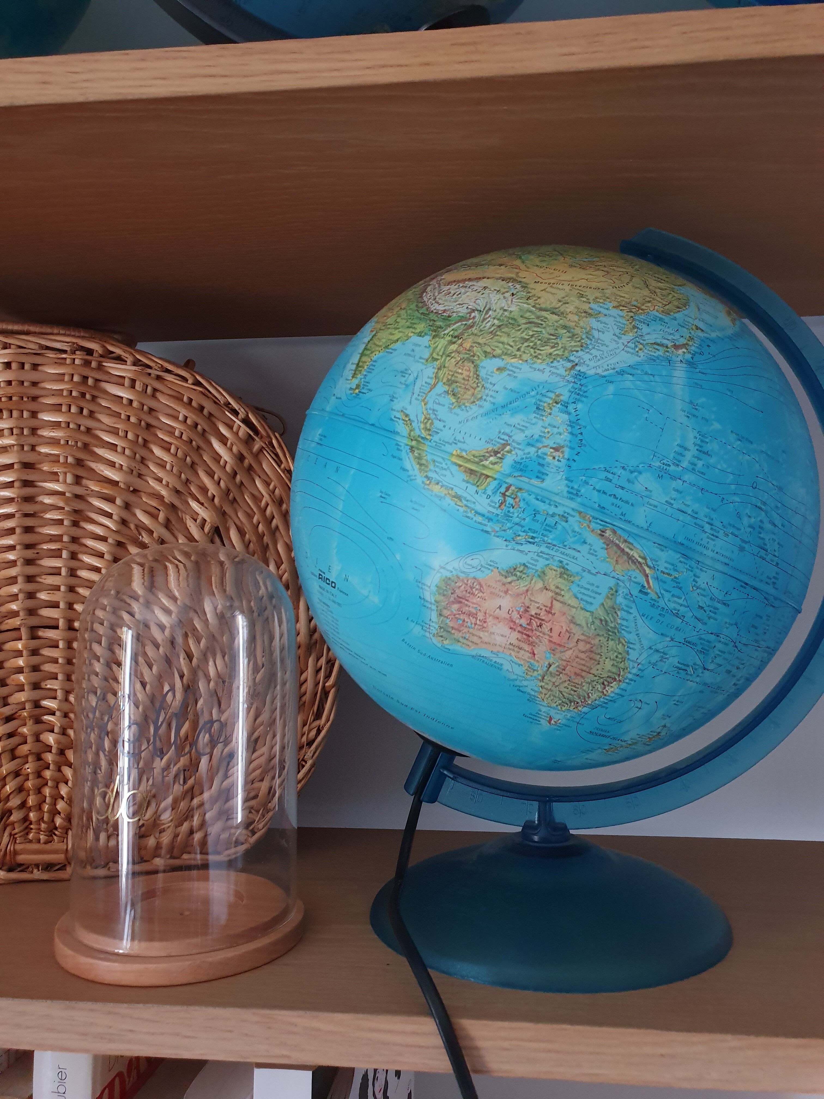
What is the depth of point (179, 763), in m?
0.397
